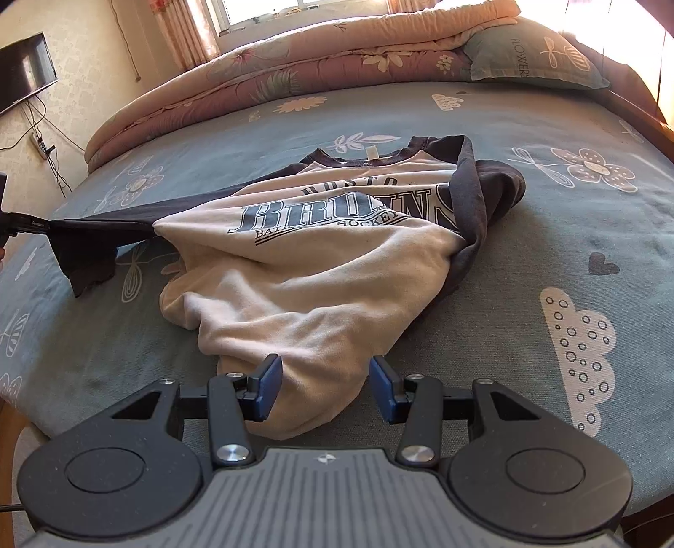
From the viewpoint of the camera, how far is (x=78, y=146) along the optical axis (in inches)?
55.76

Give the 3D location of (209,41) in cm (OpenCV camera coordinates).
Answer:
(-92.9, -196.3, 177.7)

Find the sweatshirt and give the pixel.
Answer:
(320, 261)

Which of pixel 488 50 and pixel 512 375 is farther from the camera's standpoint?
pixel 488 50

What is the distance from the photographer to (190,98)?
913 mm

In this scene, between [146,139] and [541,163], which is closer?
[541,163]

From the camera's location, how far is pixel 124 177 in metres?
0.74

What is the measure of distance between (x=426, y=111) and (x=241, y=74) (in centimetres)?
65.5

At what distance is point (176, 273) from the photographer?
35.0 centimetres

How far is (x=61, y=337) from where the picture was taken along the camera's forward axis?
0.33 meters

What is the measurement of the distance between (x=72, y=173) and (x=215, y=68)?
53.98 inches

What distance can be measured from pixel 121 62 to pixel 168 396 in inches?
113.07

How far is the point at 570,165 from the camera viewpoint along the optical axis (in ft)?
1.11

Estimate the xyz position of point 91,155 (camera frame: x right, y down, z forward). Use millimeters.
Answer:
(-1168, -665, 1126)

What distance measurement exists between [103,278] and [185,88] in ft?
2.91

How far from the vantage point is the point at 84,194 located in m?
0.82

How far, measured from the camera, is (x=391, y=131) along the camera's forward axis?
0.49m

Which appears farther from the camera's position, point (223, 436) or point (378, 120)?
point (378, 120)
